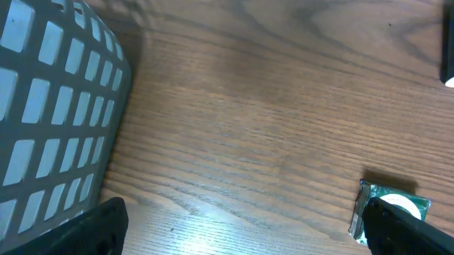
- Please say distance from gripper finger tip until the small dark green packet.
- 236 mm
